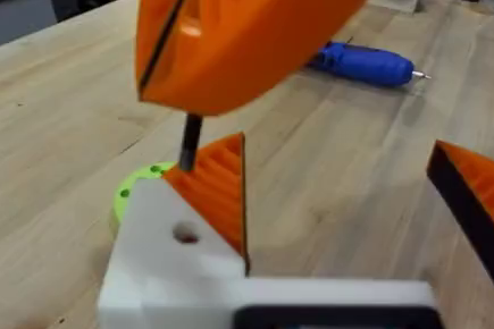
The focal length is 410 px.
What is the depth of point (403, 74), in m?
0.540
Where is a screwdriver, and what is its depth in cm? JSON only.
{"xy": [367, 65], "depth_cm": 55.1}
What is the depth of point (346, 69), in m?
0.566
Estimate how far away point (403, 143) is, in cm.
47.3
